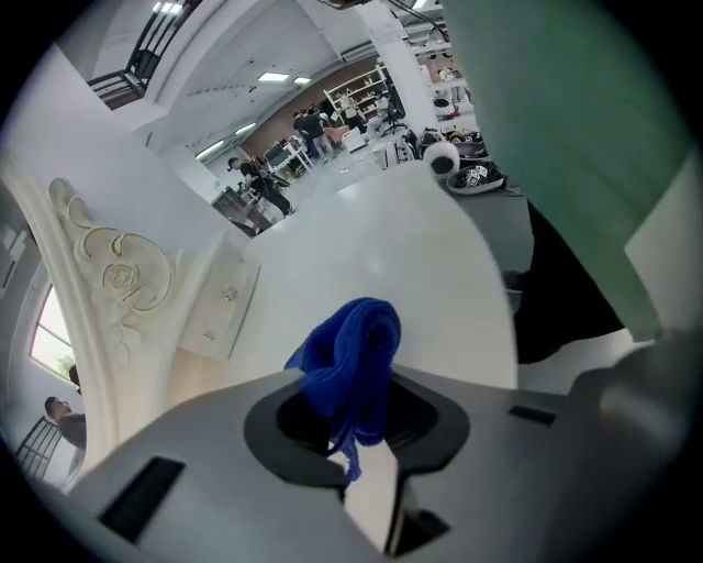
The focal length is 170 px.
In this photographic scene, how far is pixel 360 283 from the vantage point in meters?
0.164

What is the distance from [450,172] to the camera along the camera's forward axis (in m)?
1.129

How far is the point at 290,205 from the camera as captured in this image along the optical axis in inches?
131.63

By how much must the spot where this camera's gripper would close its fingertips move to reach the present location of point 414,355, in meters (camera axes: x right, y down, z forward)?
(0.038, 0.000, -0.002)

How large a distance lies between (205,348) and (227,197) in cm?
430.9

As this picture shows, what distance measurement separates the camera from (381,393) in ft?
0.273

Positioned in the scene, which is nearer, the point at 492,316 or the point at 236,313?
the point at 492,316

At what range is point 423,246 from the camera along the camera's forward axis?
149mm

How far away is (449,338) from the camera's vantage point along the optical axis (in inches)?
4.04

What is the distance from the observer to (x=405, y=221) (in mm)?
176

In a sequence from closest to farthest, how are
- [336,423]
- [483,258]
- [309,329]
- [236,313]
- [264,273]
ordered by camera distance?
1. [336,423]
2. [483,258]
3. [309,329]
4. [236,313]
5. [264,273]

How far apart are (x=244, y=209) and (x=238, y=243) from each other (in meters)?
3.919

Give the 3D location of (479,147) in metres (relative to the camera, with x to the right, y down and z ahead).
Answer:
(1.257, -1.305, 1.104)

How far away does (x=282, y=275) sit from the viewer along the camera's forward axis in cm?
24.0

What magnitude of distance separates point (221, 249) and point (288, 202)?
3553 millimetres

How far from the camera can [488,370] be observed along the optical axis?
8.0 cm

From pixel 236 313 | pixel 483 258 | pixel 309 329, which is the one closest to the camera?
pixel 483 258

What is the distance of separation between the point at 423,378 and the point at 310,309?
13.2 cm

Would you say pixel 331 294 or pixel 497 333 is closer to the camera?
pixel 497 333

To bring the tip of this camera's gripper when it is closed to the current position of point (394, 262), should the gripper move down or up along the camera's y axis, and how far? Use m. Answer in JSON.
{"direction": "up", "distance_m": 0.072}

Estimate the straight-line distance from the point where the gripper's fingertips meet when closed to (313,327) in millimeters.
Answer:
71

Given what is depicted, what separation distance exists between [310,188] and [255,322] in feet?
12.922

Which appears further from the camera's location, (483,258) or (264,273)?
(264,273)

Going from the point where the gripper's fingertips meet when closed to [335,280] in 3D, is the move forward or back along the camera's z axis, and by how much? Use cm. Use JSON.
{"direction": "forward", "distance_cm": 7.2}

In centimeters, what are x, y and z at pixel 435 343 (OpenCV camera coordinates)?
(6.0, 4.4, 10.5)

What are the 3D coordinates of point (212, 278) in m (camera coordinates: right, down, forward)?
(-0.190, -0.004, 0.191)

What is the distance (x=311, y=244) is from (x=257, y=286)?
0.120 m
